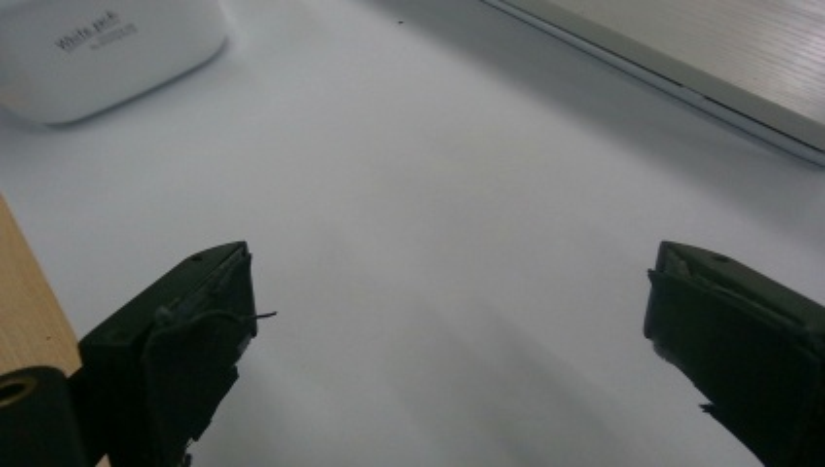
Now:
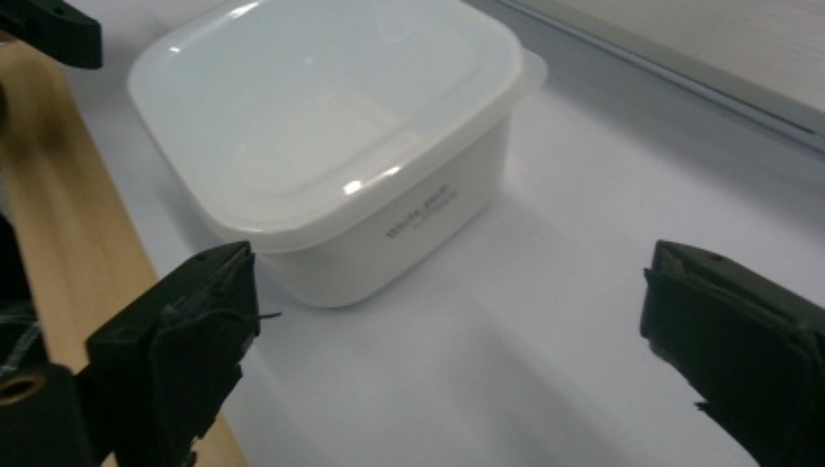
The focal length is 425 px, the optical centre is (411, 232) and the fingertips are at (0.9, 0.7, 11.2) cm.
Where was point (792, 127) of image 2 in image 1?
[664, 80]
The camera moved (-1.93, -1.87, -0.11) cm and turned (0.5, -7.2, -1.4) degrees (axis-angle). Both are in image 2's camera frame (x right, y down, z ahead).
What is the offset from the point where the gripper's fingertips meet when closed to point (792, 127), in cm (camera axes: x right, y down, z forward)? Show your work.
In image 1: (664, 80)
Lens distortion: small
Without the rotation = (664, 80) rotated by (-0.5, 7.2, 1.4) degrees = (746, 78)
Disparity in y = 78 - 127 = -49 px
Pixels from centre = 78 - 232 = -154 px
Depth = (focal length * move down - pixels from centre * move ahead) / disparity = (425 * (-1.87) - (-154) * (-0.11)) / (-49) = (-794.75 - 16.94) / (-49) = -811.69 / (-49) = 16.6 cm
Right of the camera ≈ 15.1 cm
Down from the camera ≈ -4.2 cm
Offset = (right, down, depth) - fingertips = (15.1, -4.2, 16.6) - (0.9, 0.7, 11.2) = (14.2, -4.9, 5.4) cm
Would the fingertips close on that exact spot? no
